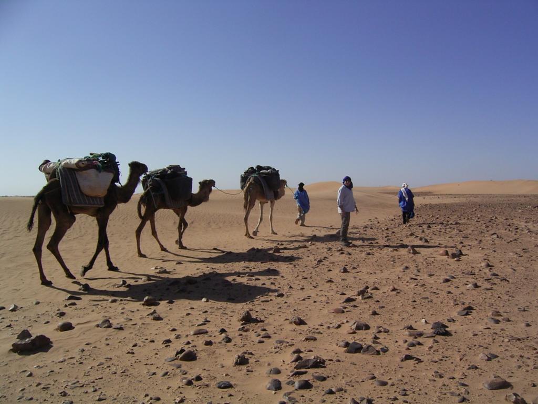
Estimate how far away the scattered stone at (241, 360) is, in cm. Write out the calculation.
Edges: (233, 360), (249, 360)
Real size ≈ 16.3 cm
Size in the image = 249 - 233 = 16 px
Focal length ≈ 420 px
Distance = focal length * real size / size in the image = 420 * 16.3 / 16 = 427.9 cm
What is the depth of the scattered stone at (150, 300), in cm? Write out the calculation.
Edges: (142, 301), (159, 303)
Real size ≈ 26.8 cm
Size in the image = sqrt((159 - 142)^2 + (303 - 301)^2) = 17 px
Distance = focal length * real size / size in the image = 420 * 26.8 / 17 = 662.1 cm
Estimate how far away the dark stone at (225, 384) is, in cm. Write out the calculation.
Edges: (216, 385), (233, 385)
Real size ≈ 15.9 cm
Size in the image = 233 - 216 = 17 px
Distance = focal length * real size / size in the image = 420 * 15.9 / 17 = 392.8 cm
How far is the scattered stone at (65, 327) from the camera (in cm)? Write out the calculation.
Edges: (55, 329), (73, 325)
Real size ≈ 25.1 cm
Size in the image = sqrt((73 - 55)^2 + (329 - 325)^2) = 18 px
Distance = focal length * real size / size in the image = 420 * 25.1 / 18 = 585.7 cm
